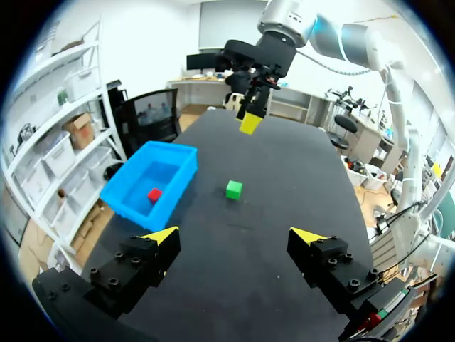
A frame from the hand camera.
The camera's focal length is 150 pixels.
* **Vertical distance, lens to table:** 28 centimeters.
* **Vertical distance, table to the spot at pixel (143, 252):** 21 centimeters.
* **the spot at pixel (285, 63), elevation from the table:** 30 centimeters.
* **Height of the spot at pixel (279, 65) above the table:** 29 centimeters.
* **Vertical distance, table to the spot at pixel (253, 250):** 0 centimeters.
